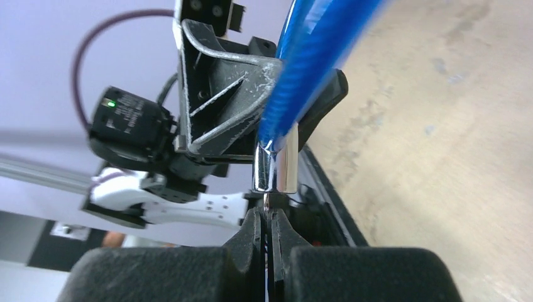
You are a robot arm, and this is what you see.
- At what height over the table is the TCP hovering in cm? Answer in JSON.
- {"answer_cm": 23.7}
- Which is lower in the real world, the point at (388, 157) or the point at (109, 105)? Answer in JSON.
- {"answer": "point at (388, 157)"}
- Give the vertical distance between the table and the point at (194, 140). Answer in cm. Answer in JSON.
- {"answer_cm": 28.3}
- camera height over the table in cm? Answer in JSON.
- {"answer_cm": 28.9}
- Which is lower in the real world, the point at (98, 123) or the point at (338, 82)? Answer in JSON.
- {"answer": "point at (338, 82)"}
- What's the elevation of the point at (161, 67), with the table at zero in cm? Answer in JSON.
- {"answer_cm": 38.4}
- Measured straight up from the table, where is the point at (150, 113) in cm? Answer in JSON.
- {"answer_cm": 32.2}
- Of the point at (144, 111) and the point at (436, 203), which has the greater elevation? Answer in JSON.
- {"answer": "point at (144, 111)"}
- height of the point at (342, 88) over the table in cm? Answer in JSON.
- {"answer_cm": 22.7}
